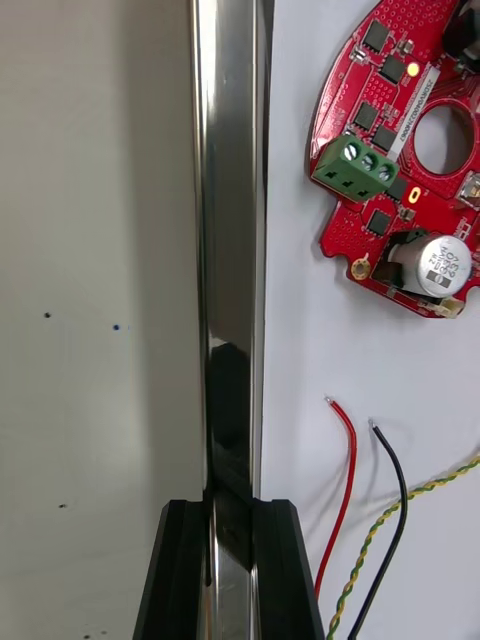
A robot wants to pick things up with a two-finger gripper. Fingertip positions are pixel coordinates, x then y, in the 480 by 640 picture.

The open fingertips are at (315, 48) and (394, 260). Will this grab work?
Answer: No

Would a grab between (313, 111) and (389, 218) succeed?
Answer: Yes

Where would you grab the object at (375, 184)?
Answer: [[303, 134], [394, 201]]

